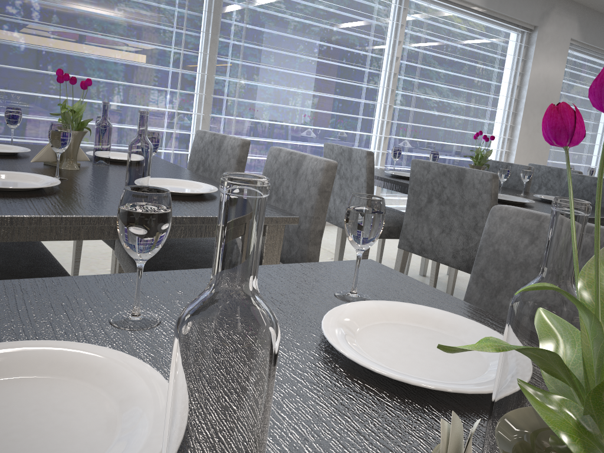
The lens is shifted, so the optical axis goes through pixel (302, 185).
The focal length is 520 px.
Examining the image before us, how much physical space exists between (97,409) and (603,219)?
2.09 meters

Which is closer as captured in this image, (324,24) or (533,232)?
(533,232)

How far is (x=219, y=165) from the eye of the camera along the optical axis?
77.3 inches

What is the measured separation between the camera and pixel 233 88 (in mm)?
3885

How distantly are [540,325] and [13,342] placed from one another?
0.40m

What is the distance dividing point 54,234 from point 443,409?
0.80 m

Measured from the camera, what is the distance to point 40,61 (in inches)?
125

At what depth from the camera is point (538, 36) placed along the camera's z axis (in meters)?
5.49

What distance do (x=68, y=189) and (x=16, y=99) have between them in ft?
7.67

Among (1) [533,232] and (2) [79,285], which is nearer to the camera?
(2) [79,285]

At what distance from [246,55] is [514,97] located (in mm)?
3190

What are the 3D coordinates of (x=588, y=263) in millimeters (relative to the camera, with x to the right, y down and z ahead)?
(121, 33, 220)

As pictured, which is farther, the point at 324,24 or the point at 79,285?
the point at 324,24

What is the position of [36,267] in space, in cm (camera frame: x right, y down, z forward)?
(-59, 18, 116)

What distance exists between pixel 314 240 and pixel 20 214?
2.38 ft

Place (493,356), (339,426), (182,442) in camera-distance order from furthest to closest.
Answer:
(493,356) > (339,426) > (182,442)

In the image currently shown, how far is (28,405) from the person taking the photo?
37 centimetres

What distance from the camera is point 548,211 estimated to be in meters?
1.97

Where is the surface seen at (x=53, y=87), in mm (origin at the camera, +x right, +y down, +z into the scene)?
(-1540, -606, 3230)

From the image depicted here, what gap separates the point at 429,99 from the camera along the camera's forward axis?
501cm

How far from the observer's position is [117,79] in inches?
135

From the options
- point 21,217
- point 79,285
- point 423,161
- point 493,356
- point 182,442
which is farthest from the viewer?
point 423,161

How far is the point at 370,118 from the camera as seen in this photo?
15.3ft
